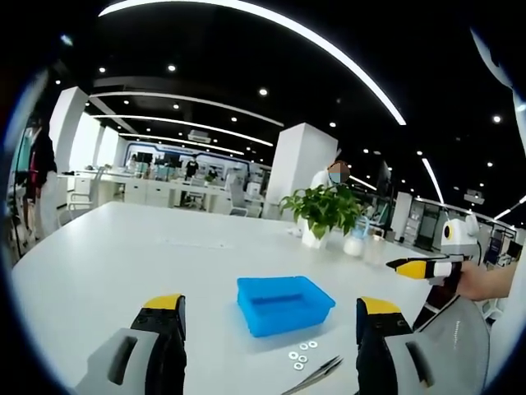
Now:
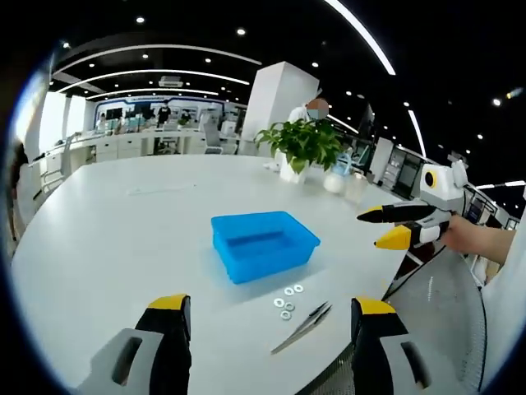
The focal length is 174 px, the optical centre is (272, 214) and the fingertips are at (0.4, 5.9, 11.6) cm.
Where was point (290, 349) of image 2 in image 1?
[299, 393]
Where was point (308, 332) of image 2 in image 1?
[318, 381]
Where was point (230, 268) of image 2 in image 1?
[251, 323]
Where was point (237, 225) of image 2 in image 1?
[260, 287]
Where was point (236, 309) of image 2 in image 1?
[253, 358]
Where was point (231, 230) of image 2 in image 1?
[255, 291]
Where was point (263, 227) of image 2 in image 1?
[284, 290]
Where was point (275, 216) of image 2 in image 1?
[296, 280]
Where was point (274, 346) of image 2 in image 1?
[285, 389]
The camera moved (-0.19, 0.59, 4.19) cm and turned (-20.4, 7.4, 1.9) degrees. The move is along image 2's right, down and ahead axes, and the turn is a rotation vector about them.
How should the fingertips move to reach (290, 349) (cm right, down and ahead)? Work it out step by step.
Match in image 1: (299, 393)
Lens distortion: too large to triangulate
Estimated depth ≈ 16.7 cm
Right of the camera ≈ 2.2 cm
Down from the camera ≈ 16.7 cm
From the fingertips = (right, down, depth) - fingertips = (2.2, 16.7, 16.7) - (0.4, 5.9, 11.6) = (1.8, 10.8, 5.1) cm
Between the fingers? no
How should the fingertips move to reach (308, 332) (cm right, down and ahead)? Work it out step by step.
Match in image 1: (318, 381)
Lens distortion: too large to triangulate
Estimated depth ≈ 19.3 cm
Right of the camera ≈ 4.9 cm
Down from the camera ≈ 15.9 cm
From the fingertips = (right, down, depth) - fingertips = (4.9, 15.9, 19.3) - (0.4, 5.9, 11.6) = (4.5, 10.0, 7.7) cm
Between the fingers? no
